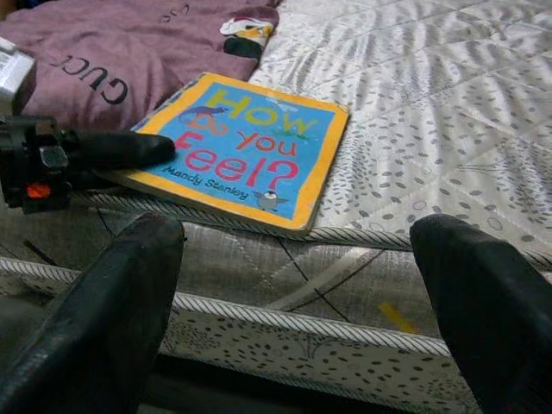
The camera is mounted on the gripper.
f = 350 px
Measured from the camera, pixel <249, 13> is 57.6 centimeters away.
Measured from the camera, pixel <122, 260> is 6.7 centimeters away.
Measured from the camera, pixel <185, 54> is 44.5 centimeters away.
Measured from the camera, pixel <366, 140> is 33.3 centimeters away.
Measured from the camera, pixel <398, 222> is 25.5 centimeters away.
